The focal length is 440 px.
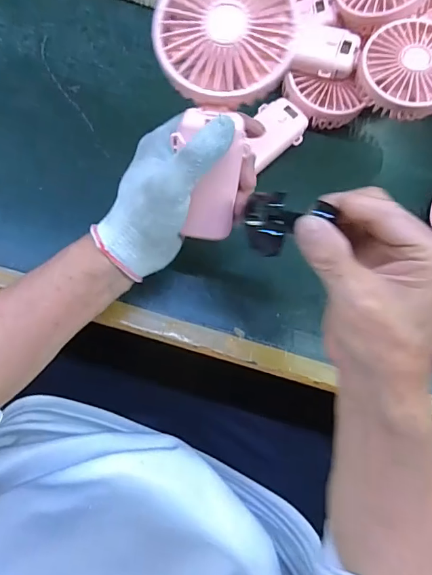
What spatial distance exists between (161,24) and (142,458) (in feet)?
1.221

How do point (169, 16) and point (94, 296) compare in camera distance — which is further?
point (94, 296)

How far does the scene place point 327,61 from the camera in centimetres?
40.2

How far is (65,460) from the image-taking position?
41.4cm

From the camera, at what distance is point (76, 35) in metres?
0.441

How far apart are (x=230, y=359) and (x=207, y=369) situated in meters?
0.368

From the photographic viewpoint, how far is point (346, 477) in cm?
34.2

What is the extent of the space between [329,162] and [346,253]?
0.846 feet

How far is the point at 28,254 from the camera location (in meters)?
0.383

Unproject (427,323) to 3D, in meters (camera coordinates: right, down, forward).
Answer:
(0.114, 0.018, 0.257)

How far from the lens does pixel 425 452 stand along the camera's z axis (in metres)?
0.294

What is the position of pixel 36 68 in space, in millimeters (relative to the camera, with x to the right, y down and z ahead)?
(-188, -230, 425)

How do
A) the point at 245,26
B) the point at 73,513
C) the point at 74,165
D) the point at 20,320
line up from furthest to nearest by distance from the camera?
the point at 74,165 > the point at 73,513 > the point at 20,320 > the point at 245,26

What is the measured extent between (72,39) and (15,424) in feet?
1.370

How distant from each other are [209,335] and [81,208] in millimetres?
167

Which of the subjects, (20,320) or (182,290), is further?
(182,290)

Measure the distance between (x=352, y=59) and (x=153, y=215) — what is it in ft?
0.878

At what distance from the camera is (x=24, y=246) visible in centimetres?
38.4

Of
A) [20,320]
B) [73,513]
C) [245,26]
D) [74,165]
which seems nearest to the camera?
[245,26]

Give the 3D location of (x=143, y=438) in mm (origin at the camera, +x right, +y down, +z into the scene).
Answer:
(-75, 149, 457)

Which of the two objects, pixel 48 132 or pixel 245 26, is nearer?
pixel 245 26

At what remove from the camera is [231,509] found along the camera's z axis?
17.17 inches

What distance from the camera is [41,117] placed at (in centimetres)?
41.4
